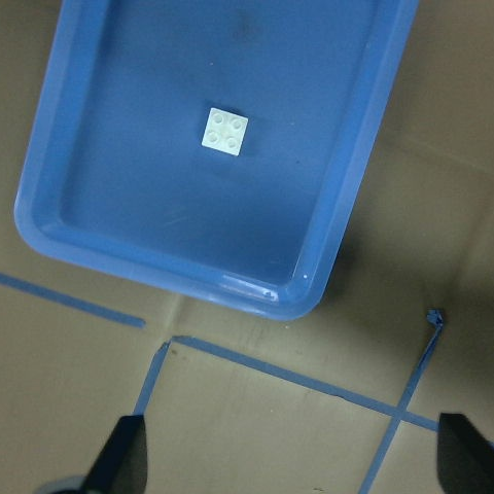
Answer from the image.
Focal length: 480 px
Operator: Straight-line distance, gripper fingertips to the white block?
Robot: 28.8 cm
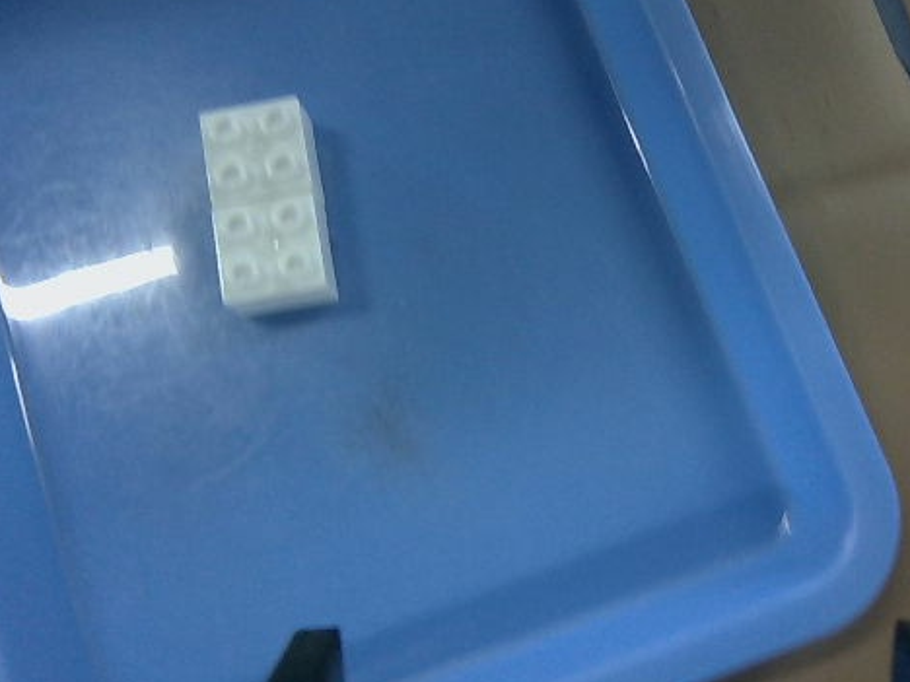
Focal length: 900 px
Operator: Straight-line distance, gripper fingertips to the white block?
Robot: 17.6 cm
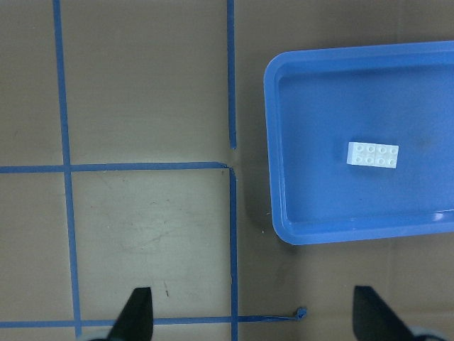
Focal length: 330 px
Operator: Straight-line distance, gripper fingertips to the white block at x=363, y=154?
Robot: 36.1 cm
